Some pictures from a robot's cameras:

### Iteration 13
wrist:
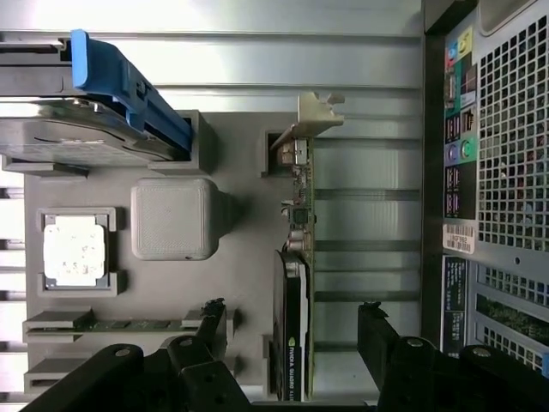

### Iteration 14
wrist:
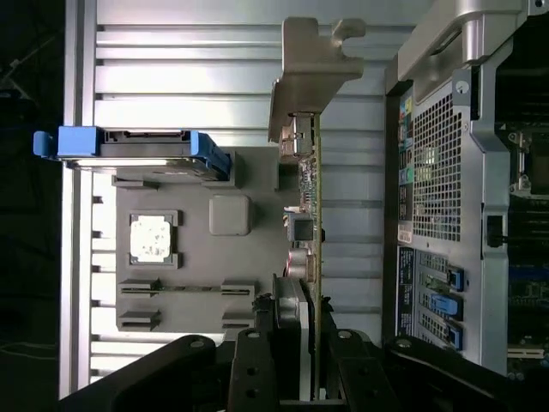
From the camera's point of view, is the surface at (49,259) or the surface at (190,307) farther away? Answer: surface at (49,259)
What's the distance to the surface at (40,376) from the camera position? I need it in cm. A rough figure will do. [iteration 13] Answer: 23
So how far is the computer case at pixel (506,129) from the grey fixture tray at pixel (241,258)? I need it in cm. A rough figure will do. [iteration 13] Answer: 19
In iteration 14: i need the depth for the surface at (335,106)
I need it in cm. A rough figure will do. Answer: 38
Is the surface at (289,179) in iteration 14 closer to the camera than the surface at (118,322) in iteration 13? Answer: no
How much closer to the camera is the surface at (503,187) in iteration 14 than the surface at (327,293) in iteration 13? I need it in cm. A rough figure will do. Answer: 6
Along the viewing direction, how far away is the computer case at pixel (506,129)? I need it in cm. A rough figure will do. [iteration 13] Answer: 18
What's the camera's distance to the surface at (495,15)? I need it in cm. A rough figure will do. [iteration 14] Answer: 21
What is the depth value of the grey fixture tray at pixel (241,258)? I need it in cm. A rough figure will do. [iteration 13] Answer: 26
